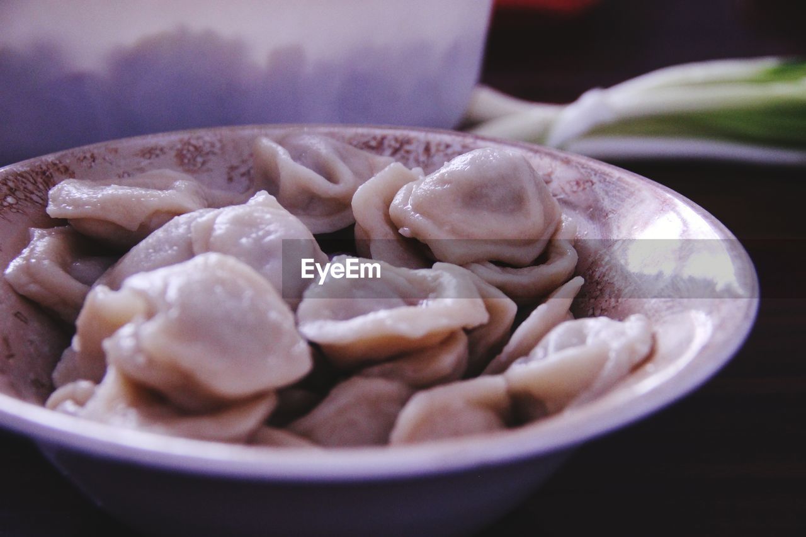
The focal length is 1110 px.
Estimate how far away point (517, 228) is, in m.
0.296
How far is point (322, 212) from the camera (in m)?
0.330
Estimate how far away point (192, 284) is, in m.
0.231
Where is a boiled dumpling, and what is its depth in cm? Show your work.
Pixel: (196, 332)
Opposite edges: (80, 319), (308, 348)
Size in pixels = √((308 - 80)² + (348 - 319)²) = 230 px
True size ≈ 4.7 cm
Distance = focal length × true size / size in pixels = 1110 × 4.7 / 230 = 22.7 cm
